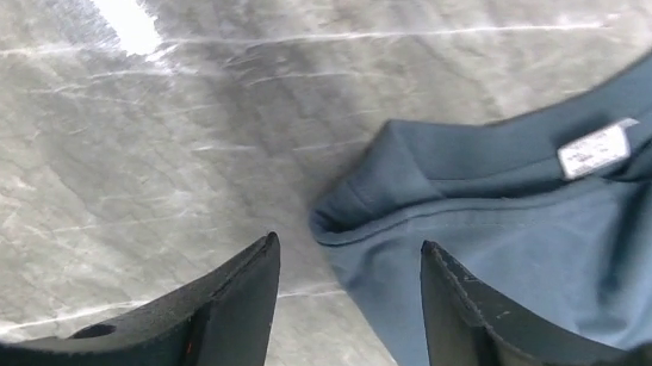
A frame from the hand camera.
Distance from the claw tips to the t-shirt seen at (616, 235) is estimated at 134 mm.
The white label is positioned to the gripper's right.
The gripper's remaining advance to be level with the white label is 52 mm.
